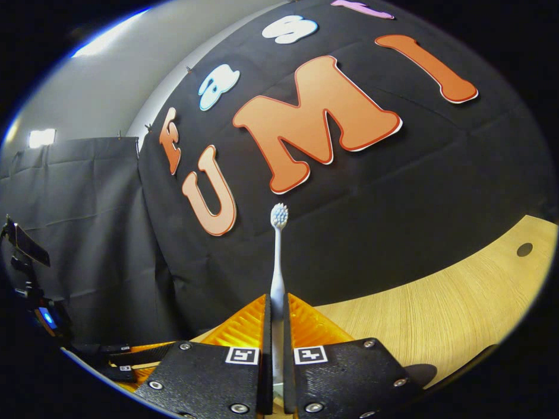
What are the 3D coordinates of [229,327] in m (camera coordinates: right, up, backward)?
(-0.028, -0.075, -0.085)

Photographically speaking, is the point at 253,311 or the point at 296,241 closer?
the point at 253,311

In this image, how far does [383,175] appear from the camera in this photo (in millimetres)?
348

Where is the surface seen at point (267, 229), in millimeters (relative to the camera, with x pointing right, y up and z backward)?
(-35, -66, -536)

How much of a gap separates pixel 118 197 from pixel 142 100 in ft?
5.313

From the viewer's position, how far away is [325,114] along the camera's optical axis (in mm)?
373

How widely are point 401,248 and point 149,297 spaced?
1.010 m

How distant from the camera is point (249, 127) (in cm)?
48.8

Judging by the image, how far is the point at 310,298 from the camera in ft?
1.654

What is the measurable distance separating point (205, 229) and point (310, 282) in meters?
0.443

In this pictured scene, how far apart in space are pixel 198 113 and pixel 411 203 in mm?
785

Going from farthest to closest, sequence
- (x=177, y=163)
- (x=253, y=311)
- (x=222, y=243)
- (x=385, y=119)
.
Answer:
(x=177, y=163) > (x=222, y=243) > (x=385, y=119) > (x=253, y=311)

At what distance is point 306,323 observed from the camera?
0.302ft

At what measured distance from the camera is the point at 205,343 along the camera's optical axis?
0.194 feet

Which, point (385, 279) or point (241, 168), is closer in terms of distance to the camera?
point (385, 279)

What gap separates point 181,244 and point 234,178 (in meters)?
0.488

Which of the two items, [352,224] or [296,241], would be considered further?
[296,241]

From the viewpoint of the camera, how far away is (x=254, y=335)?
78 mm

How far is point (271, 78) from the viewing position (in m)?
0.425

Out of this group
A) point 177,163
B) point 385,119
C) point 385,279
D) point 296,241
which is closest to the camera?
point 385,119

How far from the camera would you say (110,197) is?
736 millimetres

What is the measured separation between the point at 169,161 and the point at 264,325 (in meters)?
0.947

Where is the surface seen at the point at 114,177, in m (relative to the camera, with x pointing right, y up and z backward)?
(-0.970, 0.226, -0.790)
